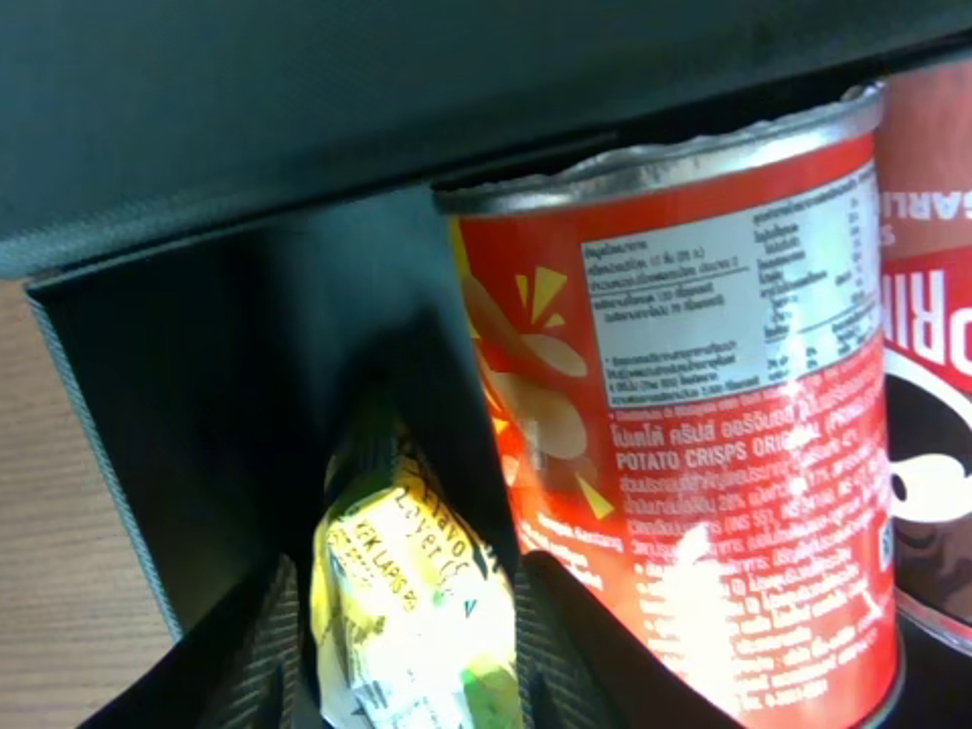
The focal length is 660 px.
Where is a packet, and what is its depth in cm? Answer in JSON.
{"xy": [412, 598], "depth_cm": 13.3}
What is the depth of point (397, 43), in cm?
7.4
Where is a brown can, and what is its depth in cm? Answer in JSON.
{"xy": [964, 138], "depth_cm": 9.1}
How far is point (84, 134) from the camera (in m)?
0.081
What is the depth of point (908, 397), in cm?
10.9
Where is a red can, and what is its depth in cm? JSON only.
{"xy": [669, 266], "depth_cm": 8.4}
